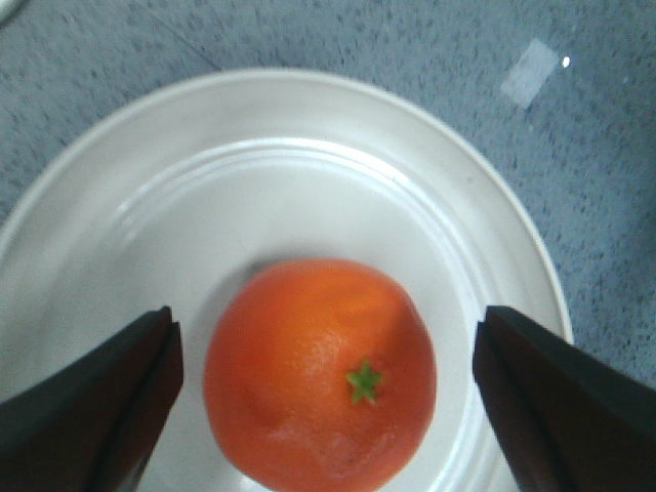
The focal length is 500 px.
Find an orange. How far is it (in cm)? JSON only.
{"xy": [320, 384], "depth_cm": 13.1}
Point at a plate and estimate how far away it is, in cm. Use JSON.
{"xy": [231, 173], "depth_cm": 19.4}
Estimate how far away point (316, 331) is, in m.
0.135
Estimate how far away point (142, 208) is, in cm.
18.3
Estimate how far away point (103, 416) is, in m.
0.079
